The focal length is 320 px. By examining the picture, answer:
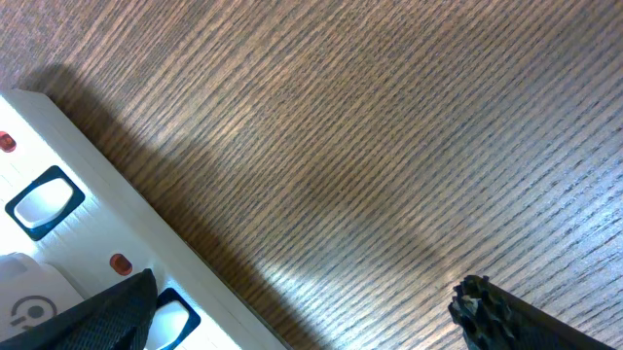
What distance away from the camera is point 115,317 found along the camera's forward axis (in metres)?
0.075

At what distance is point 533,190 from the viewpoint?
0.096 metres

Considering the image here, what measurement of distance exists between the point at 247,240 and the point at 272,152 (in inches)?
1.32

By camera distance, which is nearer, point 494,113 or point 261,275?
point 494,113

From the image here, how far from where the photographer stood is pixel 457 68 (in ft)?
0.311

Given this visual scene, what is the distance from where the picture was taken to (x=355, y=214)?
0.106 metres

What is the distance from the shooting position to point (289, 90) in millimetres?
104

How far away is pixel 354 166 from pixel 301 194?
21 millimetres

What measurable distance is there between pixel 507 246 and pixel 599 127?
43mm

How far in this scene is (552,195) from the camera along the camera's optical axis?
0.095 m

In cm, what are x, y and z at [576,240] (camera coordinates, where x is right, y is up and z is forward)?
(8.3, -2.1, 9.6)

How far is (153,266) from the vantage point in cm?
10.1

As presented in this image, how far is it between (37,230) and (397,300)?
119 mm

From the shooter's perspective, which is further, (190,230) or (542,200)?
(190,230)

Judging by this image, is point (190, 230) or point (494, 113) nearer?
point (494, 113)

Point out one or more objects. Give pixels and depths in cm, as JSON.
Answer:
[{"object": "white rocker switch", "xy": [44, 202], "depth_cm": 9.8}]

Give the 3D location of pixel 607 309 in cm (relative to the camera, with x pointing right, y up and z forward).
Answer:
(9.3, -4.2, 9.8)

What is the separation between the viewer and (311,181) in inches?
4.21
